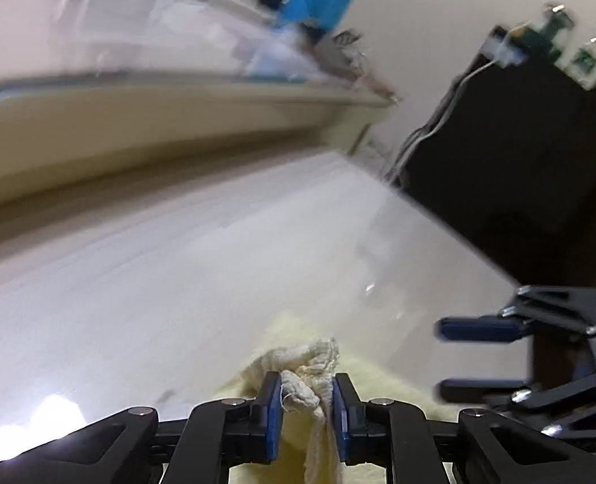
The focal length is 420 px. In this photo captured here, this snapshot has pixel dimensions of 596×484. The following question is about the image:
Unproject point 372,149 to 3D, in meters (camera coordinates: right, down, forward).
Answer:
(0.192, -0.244, 1.085)

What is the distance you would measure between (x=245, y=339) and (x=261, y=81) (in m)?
0.290

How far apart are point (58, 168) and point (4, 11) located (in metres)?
0.214

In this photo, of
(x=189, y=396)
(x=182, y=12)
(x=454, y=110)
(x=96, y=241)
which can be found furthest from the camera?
(x=454, y=110)

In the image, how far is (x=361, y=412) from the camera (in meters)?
0.097

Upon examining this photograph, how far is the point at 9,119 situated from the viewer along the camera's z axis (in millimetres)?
207

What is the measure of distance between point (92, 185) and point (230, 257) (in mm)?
132

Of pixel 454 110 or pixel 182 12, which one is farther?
pixel 454 110

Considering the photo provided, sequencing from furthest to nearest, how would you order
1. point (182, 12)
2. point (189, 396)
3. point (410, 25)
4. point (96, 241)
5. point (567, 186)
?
point (567, 186) > point (410, 25) > point (182, 12) > point (96, 241) > point (189, 396)

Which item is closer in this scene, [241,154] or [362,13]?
[241,154]

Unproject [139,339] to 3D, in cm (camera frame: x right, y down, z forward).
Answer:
(-9.2, 5.5, 22.8)

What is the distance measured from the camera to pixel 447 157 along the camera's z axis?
3.329ft

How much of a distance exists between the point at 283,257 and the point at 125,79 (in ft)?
0.641

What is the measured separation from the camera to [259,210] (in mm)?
408

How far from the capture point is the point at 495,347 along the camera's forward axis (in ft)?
1.358

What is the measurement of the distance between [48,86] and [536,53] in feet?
3.367

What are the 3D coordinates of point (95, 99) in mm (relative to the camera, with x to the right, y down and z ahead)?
(-140, -101, 261)

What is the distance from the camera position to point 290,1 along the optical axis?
2.855 feet

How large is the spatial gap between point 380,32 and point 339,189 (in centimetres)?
87.1

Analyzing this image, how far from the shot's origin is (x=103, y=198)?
1.028 ft

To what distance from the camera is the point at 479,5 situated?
1.030 m

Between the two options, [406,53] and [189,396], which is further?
[406,53]

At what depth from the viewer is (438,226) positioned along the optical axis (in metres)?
0.621
